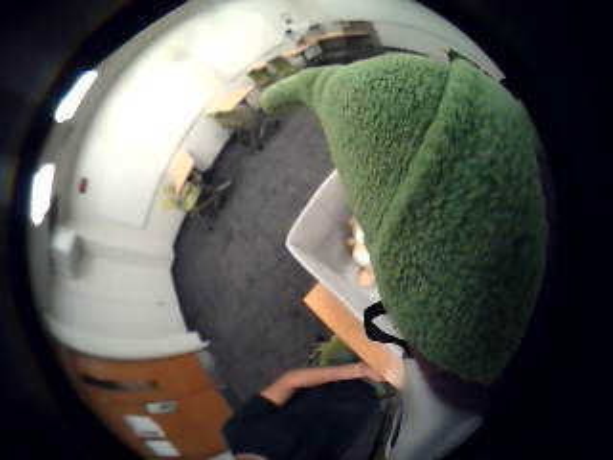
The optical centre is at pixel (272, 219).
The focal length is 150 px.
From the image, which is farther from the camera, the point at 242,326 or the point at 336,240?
the point at 242,326

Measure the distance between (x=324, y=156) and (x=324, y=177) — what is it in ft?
0.865

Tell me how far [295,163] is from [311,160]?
0.181 metres

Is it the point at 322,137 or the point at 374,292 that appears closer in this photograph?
the point at 374,292

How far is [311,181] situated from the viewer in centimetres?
143.8

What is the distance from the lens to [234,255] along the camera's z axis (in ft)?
5.700

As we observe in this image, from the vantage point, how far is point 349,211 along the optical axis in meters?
0.379

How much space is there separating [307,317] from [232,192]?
177.9 cm

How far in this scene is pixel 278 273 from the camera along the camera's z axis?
1.370 metres

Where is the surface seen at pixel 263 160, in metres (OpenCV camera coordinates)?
(-0.119, -0.809, 1.909)

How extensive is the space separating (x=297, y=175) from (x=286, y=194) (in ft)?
0.801

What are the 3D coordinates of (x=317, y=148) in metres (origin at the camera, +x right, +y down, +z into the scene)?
(0.492, -0.790, 1.500)

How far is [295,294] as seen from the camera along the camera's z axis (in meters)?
1.220

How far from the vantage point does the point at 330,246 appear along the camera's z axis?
38.9 centimetres

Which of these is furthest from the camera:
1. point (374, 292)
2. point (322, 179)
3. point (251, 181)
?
point (251, 181)

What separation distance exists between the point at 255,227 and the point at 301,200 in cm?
59.7

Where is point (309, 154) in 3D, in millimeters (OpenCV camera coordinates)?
(410, -731, 1537)

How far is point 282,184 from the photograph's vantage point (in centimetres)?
162.3

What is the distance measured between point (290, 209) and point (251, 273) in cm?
78.7

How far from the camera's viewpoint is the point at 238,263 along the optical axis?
1.674 meters

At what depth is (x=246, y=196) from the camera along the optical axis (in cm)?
189.0

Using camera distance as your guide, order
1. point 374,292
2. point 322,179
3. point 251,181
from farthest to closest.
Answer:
point 251,181, point 322,179, point 374,292

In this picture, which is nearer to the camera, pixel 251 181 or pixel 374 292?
pixel 374 292
